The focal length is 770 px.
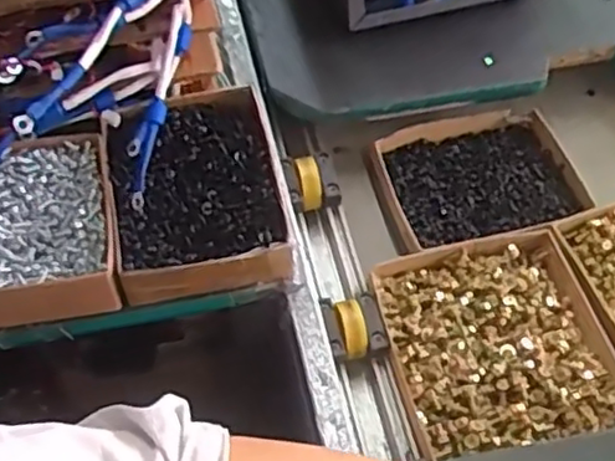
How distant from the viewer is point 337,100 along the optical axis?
697mm

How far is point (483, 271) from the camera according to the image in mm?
650

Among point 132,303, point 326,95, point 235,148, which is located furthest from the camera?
point 326,95

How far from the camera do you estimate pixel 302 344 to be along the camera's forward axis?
56.9 centimetres

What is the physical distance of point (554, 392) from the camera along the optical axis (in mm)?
578

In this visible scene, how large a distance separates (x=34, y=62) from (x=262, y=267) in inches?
9.61

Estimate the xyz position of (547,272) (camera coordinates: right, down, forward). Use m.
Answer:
(0.199, 0.036, 0.652)

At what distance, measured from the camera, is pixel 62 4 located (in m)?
0.584

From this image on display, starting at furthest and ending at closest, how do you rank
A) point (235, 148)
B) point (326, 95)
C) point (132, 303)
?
point (326, 95), point (235, 148), point (132, 303)

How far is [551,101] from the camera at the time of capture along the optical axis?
2.697 feet

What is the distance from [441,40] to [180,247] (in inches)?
13.18

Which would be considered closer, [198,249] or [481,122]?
[198,249]

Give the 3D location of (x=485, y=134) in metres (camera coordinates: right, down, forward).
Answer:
(0.173, -0.093, 0.770)

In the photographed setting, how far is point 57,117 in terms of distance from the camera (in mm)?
601

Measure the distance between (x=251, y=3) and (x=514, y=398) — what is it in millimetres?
458

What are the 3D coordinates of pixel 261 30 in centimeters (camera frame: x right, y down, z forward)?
(-4.6, -19.7, 76.5)

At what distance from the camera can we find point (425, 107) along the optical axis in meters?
0.723

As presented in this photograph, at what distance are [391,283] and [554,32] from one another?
0.300 metres

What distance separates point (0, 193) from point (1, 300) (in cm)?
10.0

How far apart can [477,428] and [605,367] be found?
0.115 metres

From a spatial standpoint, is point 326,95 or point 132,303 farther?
point 326,95

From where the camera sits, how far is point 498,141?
76.5 centimetres

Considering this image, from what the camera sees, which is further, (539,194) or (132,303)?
(539,194)
